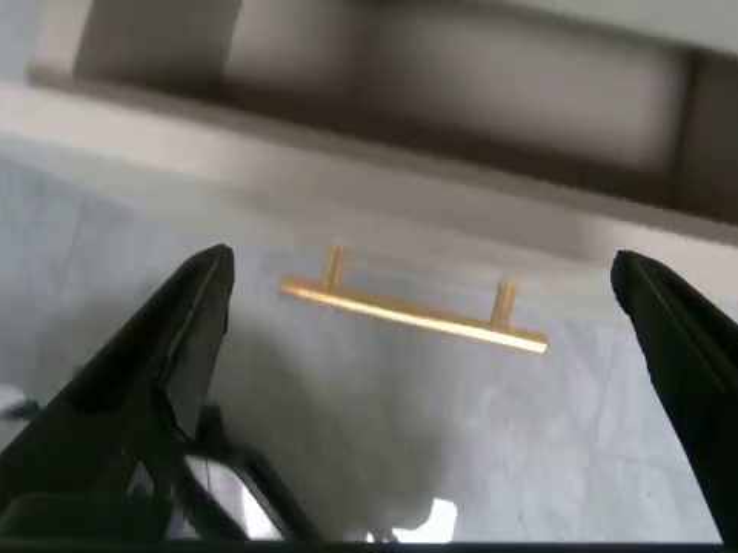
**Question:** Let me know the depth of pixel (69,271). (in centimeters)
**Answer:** ~70.4 centimeters

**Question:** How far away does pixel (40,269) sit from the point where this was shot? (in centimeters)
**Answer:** ~70.7 centimeters

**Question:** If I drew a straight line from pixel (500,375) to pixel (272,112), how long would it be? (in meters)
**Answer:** ~0.464 meters

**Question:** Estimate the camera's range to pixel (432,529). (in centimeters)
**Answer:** ~68.7 centimeters

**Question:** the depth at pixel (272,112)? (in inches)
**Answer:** ~15.0 inches

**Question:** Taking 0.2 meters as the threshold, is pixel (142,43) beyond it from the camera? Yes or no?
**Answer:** yes

